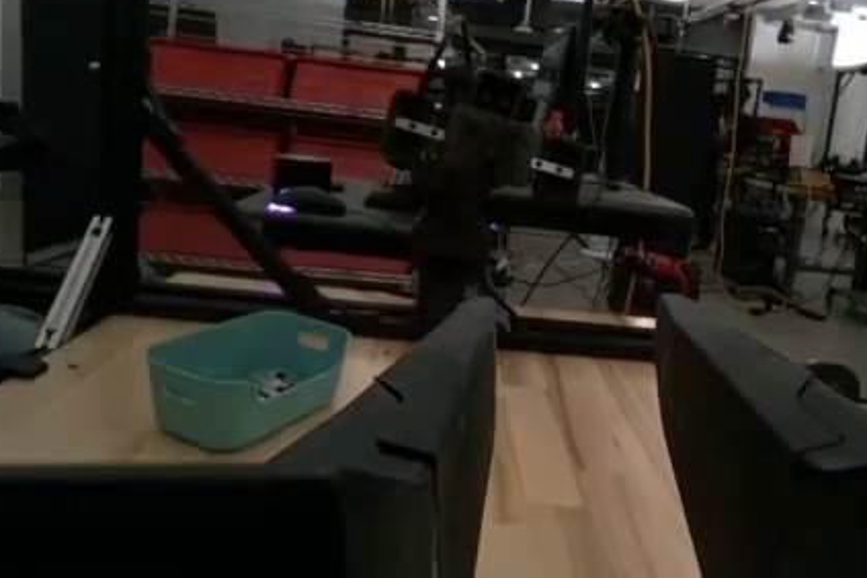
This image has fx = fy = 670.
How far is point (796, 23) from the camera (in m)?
5.06
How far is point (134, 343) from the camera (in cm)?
65.5
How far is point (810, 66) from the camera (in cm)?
507.0
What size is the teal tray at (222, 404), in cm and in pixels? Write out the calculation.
Physical size ≈ 15.8 cm
Edge pixels: (155, 411), (346, 347)
Size in the image = √((346 - 155)² + (411 - 347)²) = 201 px
